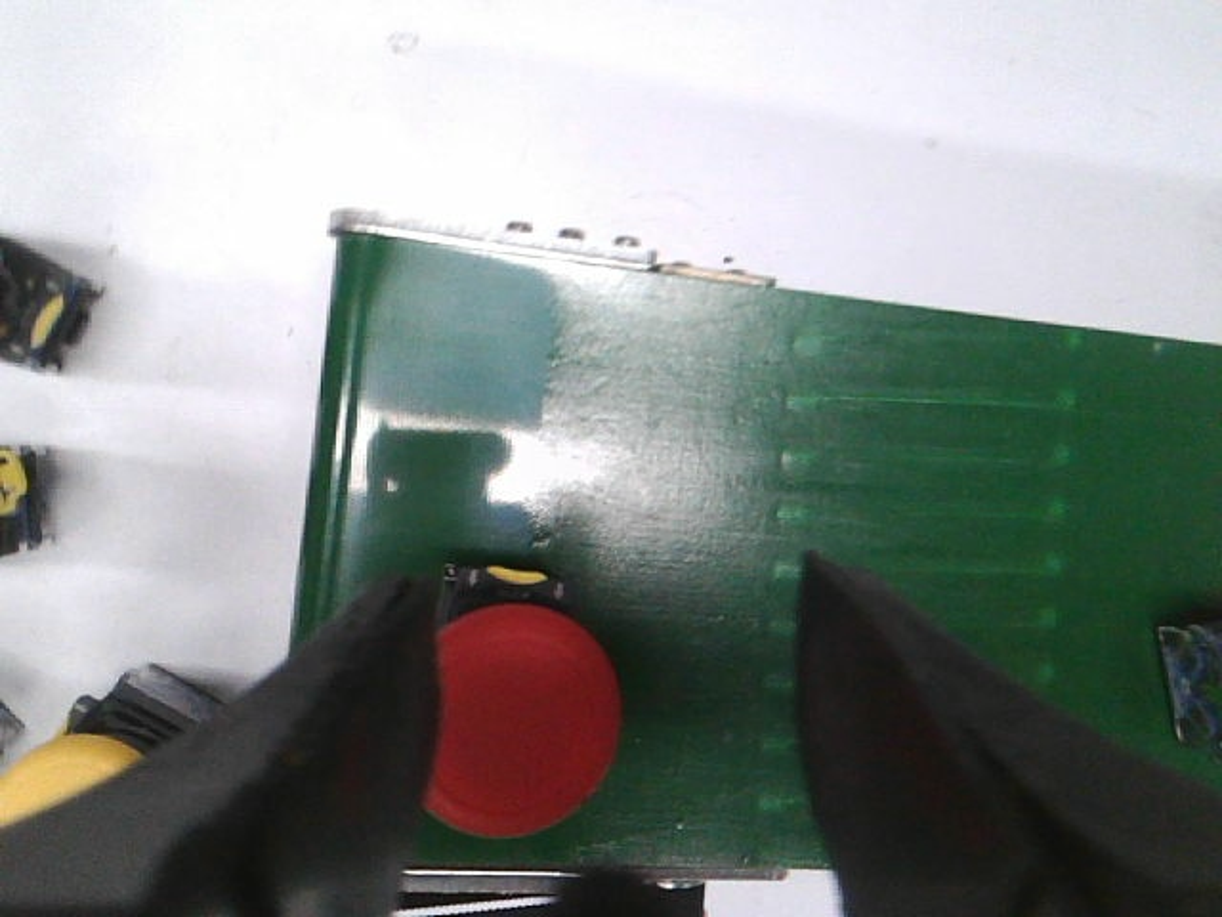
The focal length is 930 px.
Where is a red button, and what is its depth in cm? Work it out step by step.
Location: (527, 679)
Edge pixels: (517, 834), (536, 606)
Size in pixels = √((536 − 517)² + (834 − 606)²) = 229 px
Actual size ≈ 4.6 cm
Depth = focal length × actual size / size in pixels = 930 × 4.6 / 229 = 18.7 cm
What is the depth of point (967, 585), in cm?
25.2
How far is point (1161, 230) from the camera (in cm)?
33.9
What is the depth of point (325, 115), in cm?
29.2
